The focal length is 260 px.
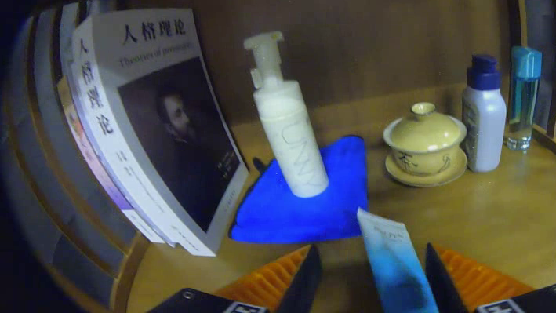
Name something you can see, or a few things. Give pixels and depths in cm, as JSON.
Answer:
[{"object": "blue cloth", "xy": [301, 201], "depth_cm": 25.0}, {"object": "wooden countertop", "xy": [552, 225], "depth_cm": 11.4}, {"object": "white pump bottle", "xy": [286, 124], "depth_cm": 21.7}]

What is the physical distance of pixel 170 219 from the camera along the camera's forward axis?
8.51 inches

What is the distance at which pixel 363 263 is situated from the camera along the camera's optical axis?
0.18 metres

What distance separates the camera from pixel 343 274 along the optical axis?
18.1cm

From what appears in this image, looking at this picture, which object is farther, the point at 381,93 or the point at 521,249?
the point at 381,93

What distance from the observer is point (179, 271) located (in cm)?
23.9

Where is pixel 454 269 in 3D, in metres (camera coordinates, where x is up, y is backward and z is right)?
(-0.067, -0.092, 0.079)

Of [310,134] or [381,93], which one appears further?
[381,93]

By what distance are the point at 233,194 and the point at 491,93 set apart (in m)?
0.31

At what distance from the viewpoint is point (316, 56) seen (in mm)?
279

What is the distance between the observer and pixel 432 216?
194mm

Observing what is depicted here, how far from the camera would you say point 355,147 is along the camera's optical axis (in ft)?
0.99

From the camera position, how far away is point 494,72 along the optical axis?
0.504 ft

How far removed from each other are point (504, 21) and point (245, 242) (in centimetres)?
44.2

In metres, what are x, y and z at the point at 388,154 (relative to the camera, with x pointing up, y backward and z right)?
(0.003, -0.296, 0.136)

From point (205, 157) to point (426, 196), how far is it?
0.773ft

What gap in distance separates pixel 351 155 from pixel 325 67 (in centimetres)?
12.5

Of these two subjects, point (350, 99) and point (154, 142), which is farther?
point (350, 99)
